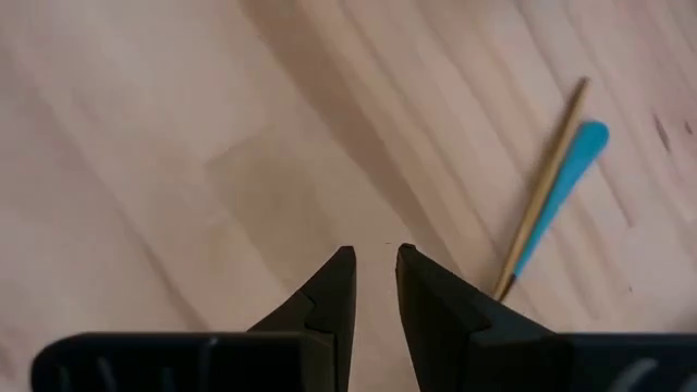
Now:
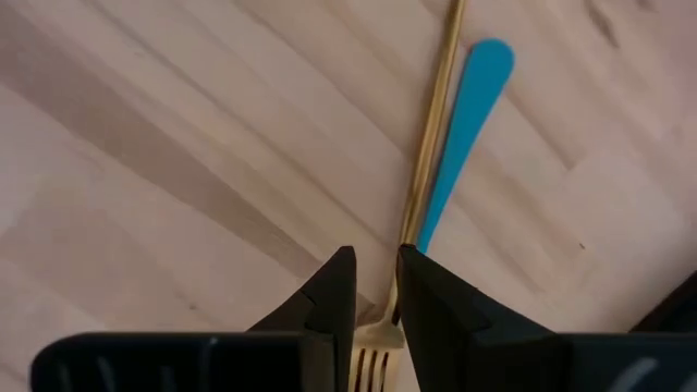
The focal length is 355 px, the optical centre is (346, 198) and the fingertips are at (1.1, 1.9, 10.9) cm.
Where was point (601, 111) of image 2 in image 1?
[655, 192]
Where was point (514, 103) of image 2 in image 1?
[601, 171]
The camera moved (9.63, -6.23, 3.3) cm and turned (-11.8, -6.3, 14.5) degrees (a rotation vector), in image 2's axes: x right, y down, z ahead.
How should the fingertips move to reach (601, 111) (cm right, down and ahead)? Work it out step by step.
Match in image 1: (655, 192)
Lens distortion: small
Corrected for the turn = (655, 192) rotated by (11.8, 6.3, -14.5) degrees = (727, 16)
Parallax in x = 727 - 601 = 126 px
Pixels from centre = 727 - 346 = 381 px
Depth = (focal length × move right - pixels from centre × move ahead) / parallax = (355 × 9.63 - 381 × 3.3) / 126 = (3418.65 - 1257.3) / 126 = 2161.35 / 126 = 17.2 cm
Right of the camera ≈ 12.6 cm
Down from the camera ≈ -4.3 cm
From the fingertips = (right, down, depth) - fingertips = (12.6, -4.3, 17.2) - (1.1, 1.9, 10.9) = (11.5, -6.2, 6.3) cm
Between the fingers? no
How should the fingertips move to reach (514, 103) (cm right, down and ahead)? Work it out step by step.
Match in image 1: (601, 171)
Lens distortion: small
Corrected for the turn = (601, 171) rotated by (11.8, 6.3, -14.5) degrees = (656, 10)
Parallax in x = 656 - 514 = 142 px
Pixels from centre = 656 - 346 = 310 px
Depth = (focal length × move right - pixels from centre × move ahead) / parallax = (355 × 9.63 - 310 × 3.3) / 142 = (3418.65 - 1023) / 142 = 2395.65 / 142 = 16.9 cm
Right of the camera = (x - centre x) × depth / focal length = (514 - 346) × 16.9 / 355 = 8.0 cm
Down from the camera = (y - centre y) × depth / focal length = (103 - 198) × 16.9 / 355 = -4.5 cm
From the fingertips = (right, down, depth) - fingertips = (8.0, -4.5, 16.9) - (1.1, 1.9, 10.9) = (6.9, -6.4, 6.0) cm
Between the fingers? no
